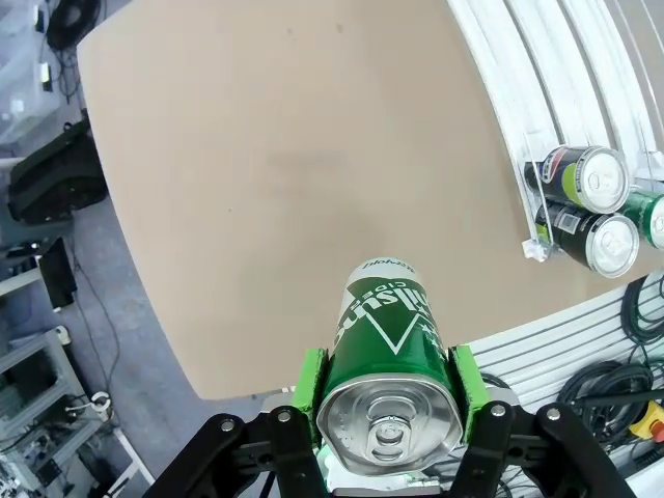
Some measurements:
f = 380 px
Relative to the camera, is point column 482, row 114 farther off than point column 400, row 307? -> yes
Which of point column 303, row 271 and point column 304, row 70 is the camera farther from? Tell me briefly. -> Looks like point column 303, row 271.
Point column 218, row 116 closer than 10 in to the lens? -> no
